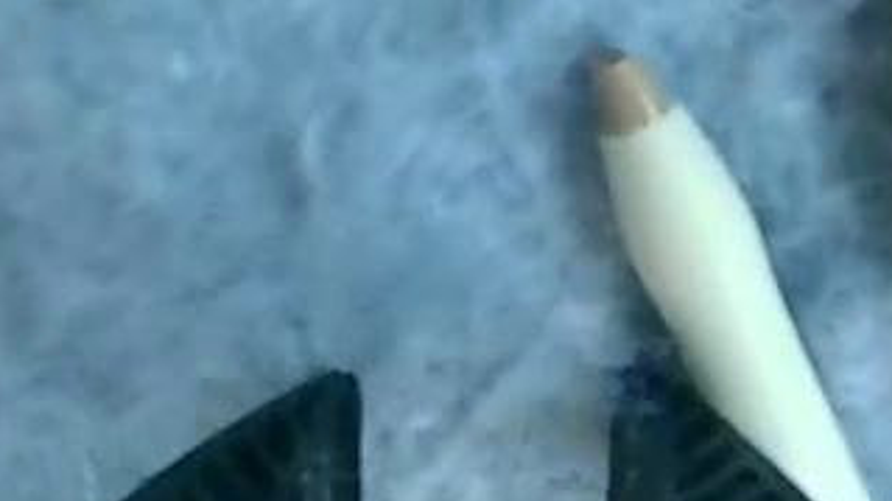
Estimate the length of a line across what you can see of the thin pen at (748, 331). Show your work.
Real size ≈ 1.0 cm
Endpoints: (684, 363), (787, 312)
Size in the image = √((787 - 684)² + (363 - 312)²) = 115 px
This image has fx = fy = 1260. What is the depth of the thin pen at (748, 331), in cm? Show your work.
Depth = focal length · real size / size in the image = 1260 · 1.0 / 115 = 11.0 cm
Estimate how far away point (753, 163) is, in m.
0.112
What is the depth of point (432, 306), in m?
0.117
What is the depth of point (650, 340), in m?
0.119
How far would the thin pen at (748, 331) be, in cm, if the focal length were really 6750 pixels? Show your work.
Depth = focal length · real size / size in the image = 6750 · 1.0 / 115 = 58.7 cm
